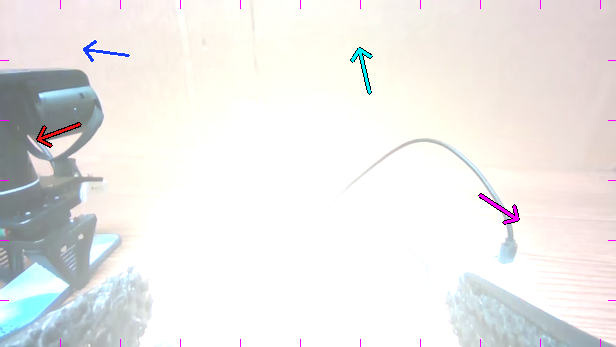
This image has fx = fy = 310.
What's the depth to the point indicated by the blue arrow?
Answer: About 61.8 cm
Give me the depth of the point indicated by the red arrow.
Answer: About 29.4 cm
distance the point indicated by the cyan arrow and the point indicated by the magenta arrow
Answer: About 36.5 cm
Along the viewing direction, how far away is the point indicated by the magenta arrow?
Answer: About 44.0 cm
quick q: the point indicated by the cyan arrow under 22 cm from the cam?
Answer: No
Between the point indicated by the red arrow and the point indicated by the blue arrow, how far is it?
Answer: About 43.0 cm
